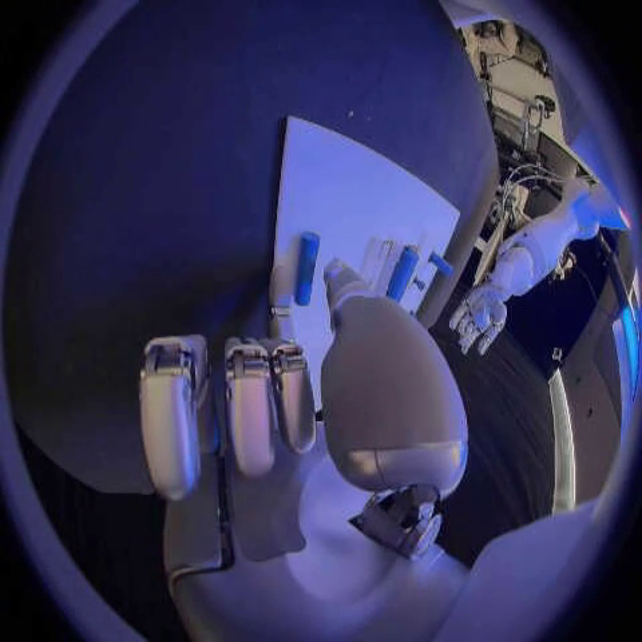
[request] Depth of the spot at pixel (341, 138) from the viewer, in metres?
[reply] Roughly 0.105 metres.
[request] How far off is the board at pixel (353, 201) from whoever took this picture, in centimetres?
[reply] The depth is 14.4 centimetres.
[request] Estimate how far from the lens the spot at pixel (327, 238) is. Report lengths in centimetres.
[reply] Around 15.1 centimetres.
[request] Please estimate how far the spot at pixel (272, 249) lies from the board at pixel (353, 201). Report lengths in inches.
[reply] ~3.1 inches
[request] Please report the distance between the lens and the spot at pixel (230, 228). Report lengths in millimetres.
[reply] It's roughly 102 millimetres from the lens.
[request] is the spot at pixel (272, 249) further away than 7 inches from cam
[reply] Nope
